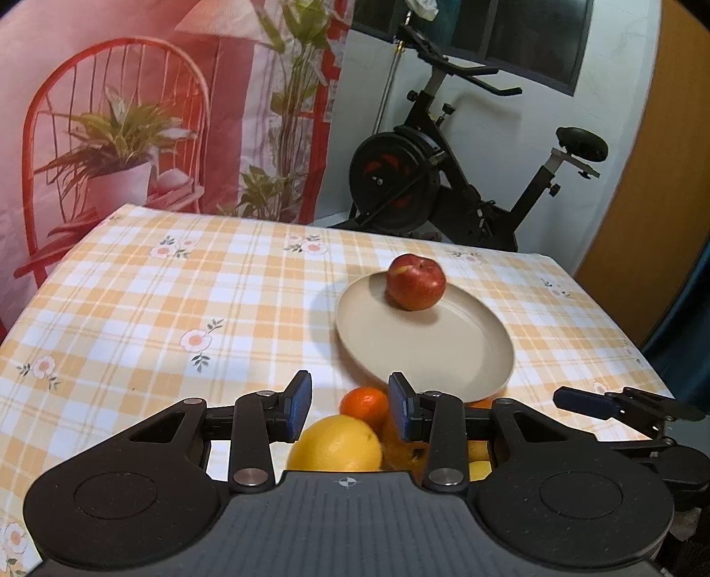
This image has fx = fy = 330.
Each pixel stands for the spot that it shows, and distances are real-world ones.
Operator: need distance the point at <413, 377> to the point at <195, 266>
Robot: 288 mm.
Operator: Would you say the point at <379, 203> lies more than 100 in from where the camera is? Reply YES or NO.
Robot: NO.
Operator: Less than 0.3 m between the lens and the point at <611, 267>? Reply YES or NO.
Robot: NO.
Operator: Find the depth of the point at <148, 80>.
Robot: 415 mm.
